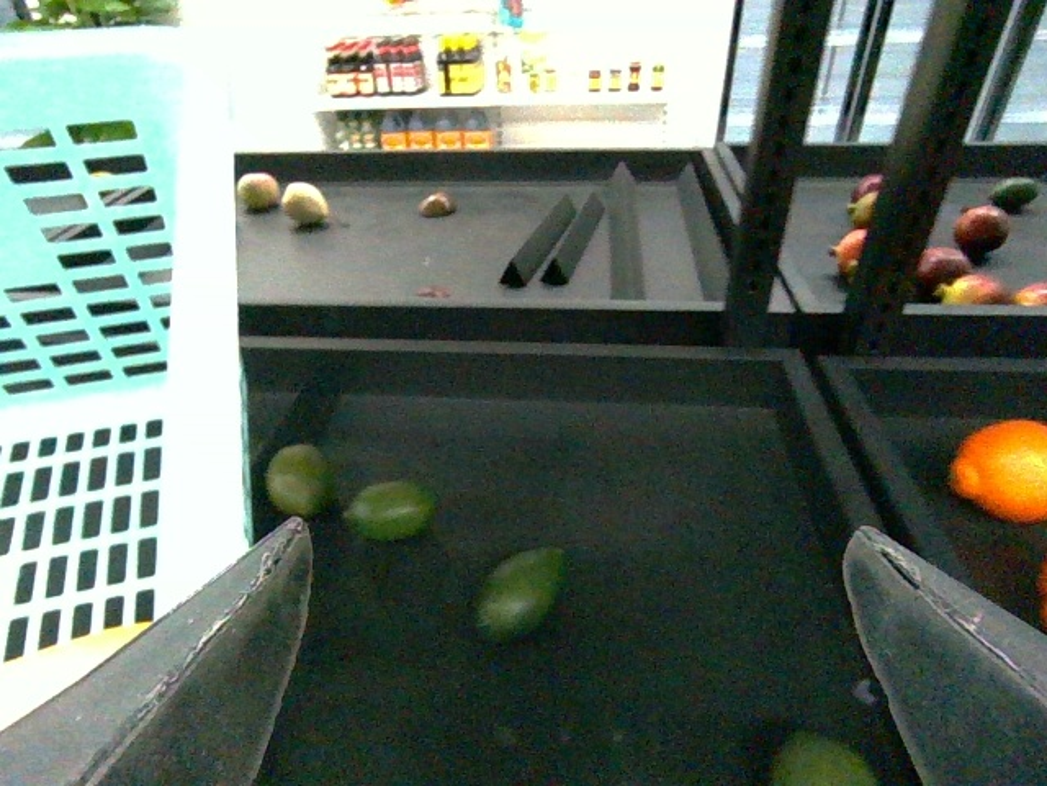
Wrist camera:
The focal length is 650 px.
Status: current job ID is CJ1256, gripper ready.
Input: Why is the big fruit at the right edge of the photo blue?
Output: It isn't blue; the fruit at the right edge is bright orange.
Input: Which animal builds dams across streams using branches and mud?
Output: The beaver
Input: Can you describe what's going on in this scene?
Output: The camera looks over black produce bins in what appears to be a store, with two gripper fingers at the lower edges. Green fruits lie in the nearest bin, bright orange fruit sits to the right, and a pale basket with slots stands on the left. Further back there are more fruits and a lit white shelf of bottles.
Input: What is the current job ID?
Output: The current job ID is CJ1256.
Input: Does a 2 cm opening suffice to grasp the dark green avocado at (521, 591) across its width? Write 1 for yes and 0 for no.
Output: 0
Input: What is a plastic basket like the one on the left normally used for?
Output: Holding or carrying items
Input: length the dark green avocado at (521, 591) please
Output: Roughly 9 cm.
